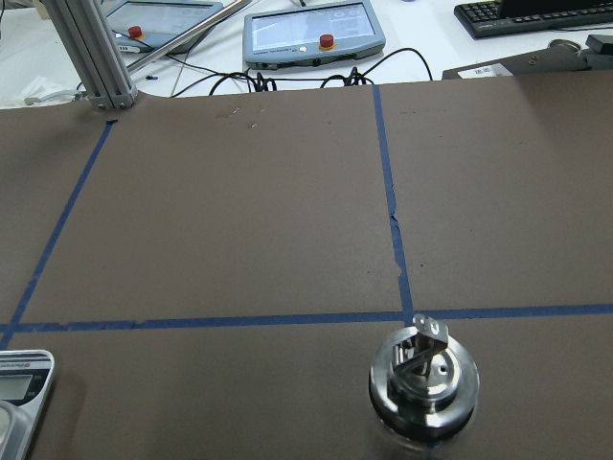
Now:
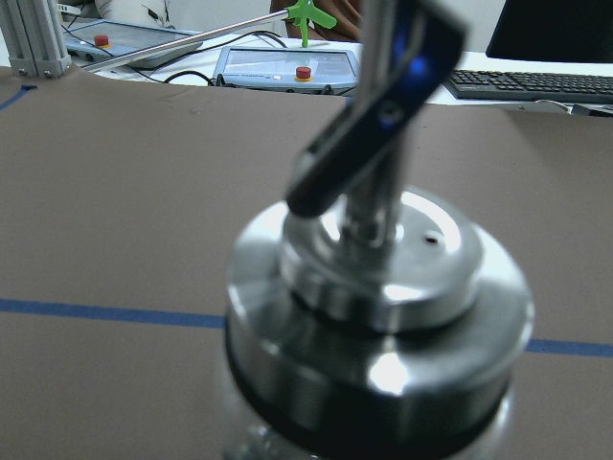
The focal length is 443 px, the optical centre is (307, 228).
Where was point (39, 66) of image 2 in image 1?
[114, 100]
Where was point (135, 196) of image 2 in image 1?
[231, 222]
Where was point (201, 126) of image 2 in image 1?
[259, 142]
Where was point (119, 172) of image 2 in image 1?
[212, 201]
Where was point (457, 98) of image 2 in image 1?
[475, 38]
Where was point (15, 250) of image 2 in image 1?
[168, 280]
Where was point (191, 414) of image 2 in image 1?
[313, 381]
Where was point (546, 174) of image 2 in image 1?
[547, 150]
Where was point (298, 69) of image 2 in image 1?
[321, 38]
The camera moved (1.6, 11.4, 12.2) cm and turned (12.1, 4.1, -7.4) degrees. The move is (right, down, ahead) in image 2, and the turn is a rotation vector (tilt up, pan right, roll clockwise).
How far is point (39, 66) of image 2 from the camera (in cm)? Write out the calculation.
Match in image 1: (114, 100)
Lens distortion: small
Corrected for the turn = (114, 100) rotated by (-12.1, -4.1, 7.4) degrees = (97, 169)
Disparity in y = 169 - 66 = 103 px
Pixels from centre = 169 - 228 = -59 px
Depth = (focal length * move down - pixels from centre * move ahead) / disparity = (443 * 11.4 - (-59) * 12.2) / 103 = (5050.2 - (-719.8)) / 103 = 5770 / 103 = 56.0 cm
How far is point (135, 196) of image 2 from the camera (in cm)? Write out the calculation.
Match in image 1: (231, 222)
Lens distortion: small
Corrected for the turn = (231, 222) rotated by (-12.1, -4.1, 7.4) degrees = (192, 305)
Disparity in y = 305 - 196 = 109 px
Pixels from centre = 305 - 228 = 77 px
Depth = (focal length * move down - pixels from centre * move ahead) / disparity = (443 * 11.4 - 77 * 12.2) / 109 = (5050.2 - 939.4) / 109 = 4110.8 / 109 = 37.7 cm
